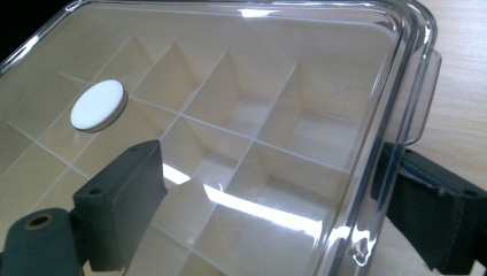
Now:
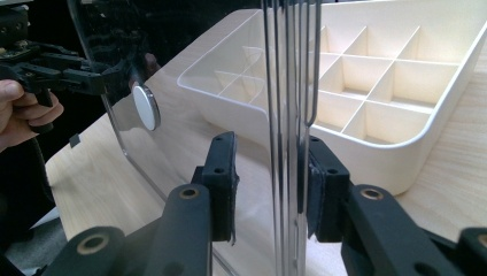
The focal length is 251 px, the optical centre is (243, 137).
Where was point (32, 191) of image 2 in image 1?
out of view
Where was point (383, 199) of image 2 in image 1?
on the gripper
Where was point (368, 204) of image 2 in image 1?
on the gripper
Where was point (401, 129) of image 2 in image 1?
out of view
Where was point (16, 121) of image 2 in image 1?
out of view
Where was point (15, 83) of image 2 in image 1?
out of view
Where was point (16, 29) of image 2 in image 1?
out of view
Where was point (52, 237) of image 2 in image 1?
out of view
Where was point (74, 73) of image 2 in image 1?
out of view
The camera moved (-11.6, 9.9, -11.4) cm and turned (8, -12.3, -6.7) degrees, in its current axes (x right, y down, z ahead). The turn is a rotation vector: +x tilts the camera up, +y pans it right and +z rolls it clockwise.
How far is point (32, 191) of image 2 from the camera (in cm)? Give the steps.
In image 1: out of view, so can't triangulate
Depth by eye ~ 118.6 cm
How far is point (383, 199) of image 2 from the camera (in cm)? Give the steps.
In image 1: it moves with the camera, so can't triangulate
Depth by eye ~ 6.8 cm
